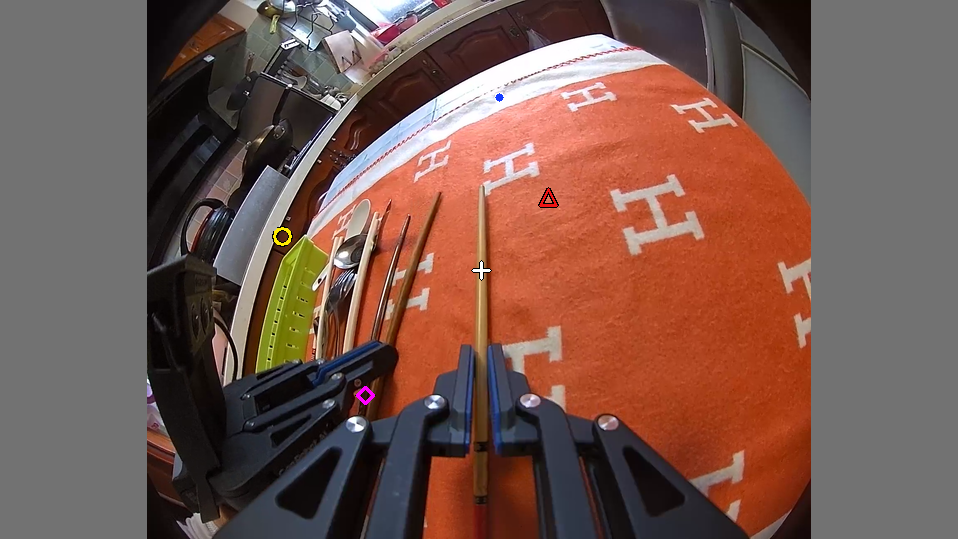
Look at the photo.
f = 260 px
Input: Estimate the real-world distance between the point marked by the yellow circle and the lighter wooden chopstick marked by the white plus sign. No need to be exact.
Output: 58 cm
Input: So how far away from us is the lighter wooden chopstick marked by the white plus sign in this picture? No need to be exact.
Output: 15 cm
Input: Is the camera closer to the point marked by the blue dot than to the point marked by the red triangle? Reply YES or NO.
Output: NO
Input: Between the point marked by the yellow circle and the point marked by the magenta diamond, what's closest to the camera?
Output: the point marked by the magenta diamond
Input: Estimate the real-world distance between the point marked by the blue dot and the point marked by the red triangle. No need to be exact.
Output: 19 cm
